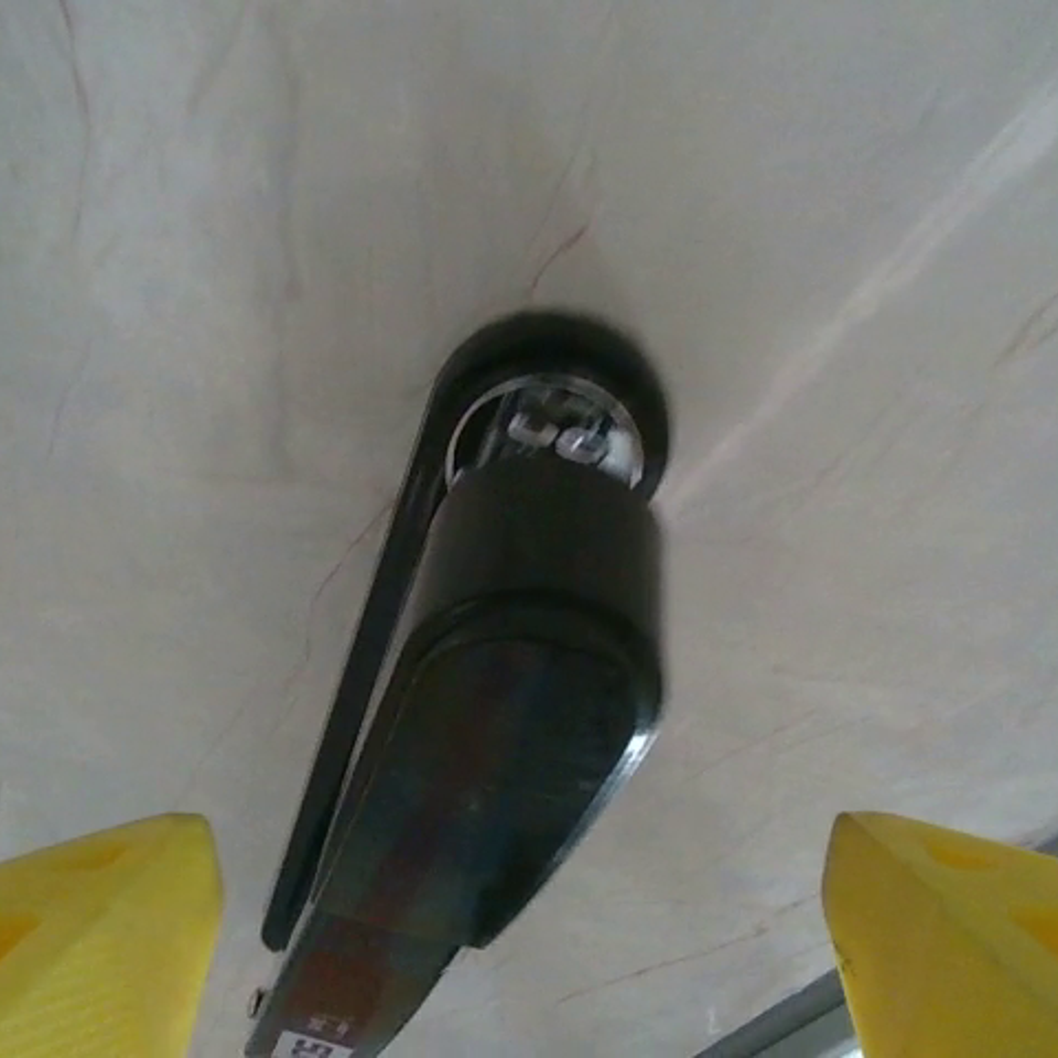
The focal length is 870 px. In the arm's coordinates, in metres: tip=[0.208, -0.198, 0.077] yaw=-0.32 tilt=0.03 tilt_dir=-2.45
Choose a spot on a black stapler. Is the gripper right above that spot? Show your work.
Black stapler: at (505, 728)
Where the gripper would land: (521, 840)
Gap right in the image ≈ -0.002 m
Gap up in the image ≈ 0.017 m
Image right, in the arm's axes = (cos(yaw), sin(yaw)) = (cos(-0.32), sin(-0.32)) = (0.949, -0.315)
Image up, in the arm's axes = (-sin(yaw), cos(yaw)) = (0.315, 0.949)
Move = gap right · image right + gap up · image up = -0.002 · (0.949, -0.315) + 0.017 · (0.315, 0.949) = (0.003, 0.017) m
New position = tip + move = (0.208, -0.198) + (0.003, 0.017) = (0.211, -0.181) m
Length of the move = √(0.003² + 0.017²) = 0.017 m
Lined up (within 0.02 m)? 0.017 < 0.02, so yes
